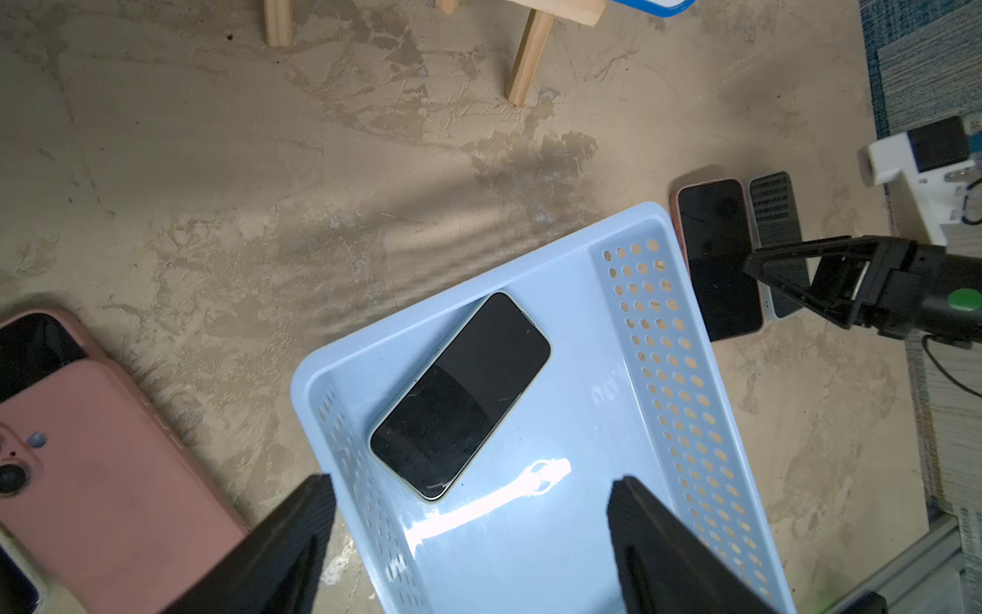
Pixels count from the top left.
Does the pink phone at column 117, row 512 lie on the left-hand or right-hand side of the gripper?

left

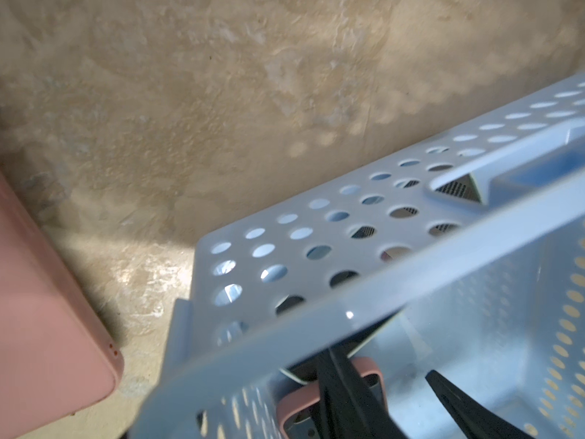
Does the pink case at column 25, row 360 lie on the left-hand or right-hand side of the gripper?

left

